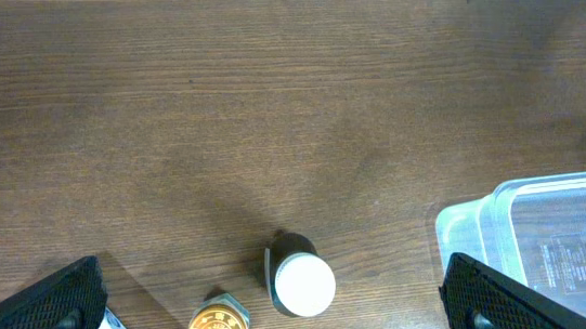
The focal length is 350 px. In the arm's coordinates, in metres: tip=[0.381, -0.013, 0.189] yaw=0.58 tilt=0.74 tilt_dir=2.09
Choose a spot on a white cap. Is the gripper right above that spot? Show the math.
White cap: at (305, 283)
Going straight down, the gripper lands at: (261, 258)
Gap right in the picture ~ 0.021 m
Gap up in the picture ~ -0.009 m
Picture right, in the arm's axes = (cos(yaw), sin(yaw)) = (cos(0.58), sin(0.58)) = (0.836, 0.548)
Picture up, in the arm's axes = (-sin(yaw), cos(yaw)) = (-0.548, 0.836)
Move = gap right * picture right + gap up * picture up = 0.021 * (0.836, 0.548) + (-0.009) * (-0.548, 0.836) = (0.022, 0.004) m
New position = tip + move = (0.381, -0.013) + (0.022, 0.004) = (0.403, -0.009) m
Distance to move = sqrt(0.022**2 + 0.004**2) = 0.022 m
Lined up (within 0.02 m)? 0.022 >= 0.02, so no
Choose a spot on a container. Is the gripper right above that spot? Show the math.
Container: at (542, 229)
Going straight down, the gripper lands at: (261, 258)
Gap right in the picture ~ 0.249 m
Gap up in the picture ~ 0.024 m
Picture right, in the arm's axes = (cos(yaw), sin(yaw)) = (cos(0.58), sin(0.58)) = (0.836, 0.548)
Picture up, in the arm's axes = (-sin(yaw), cos(yaw)) = (-0.548, 0.836)
Move = gap right * picture right + gap up * picture up = 0.249 * (0.836, 0.548) + 0.024 * (-0.548, 0.836) = (0.195, 0.157) m
New position = tip + move = (0.381, -0.013) + (0.195, 0.157) = (0.576, 0.144) m
Distance to move = sqrt(0.195**2 + 0.157**2) = 0.250 m
Lined up (within 0.02 m)? 0.250 >= 0.02, so no
